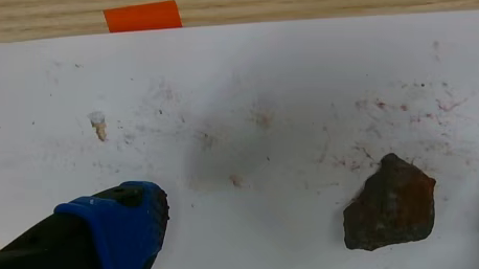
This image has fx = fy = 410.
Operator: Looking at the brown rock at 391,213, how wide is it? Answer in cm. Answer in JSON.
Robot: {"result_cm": 2.2}
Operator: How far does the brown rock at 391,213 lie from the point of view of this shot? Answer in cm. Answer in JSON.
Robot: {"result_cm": 10.8}
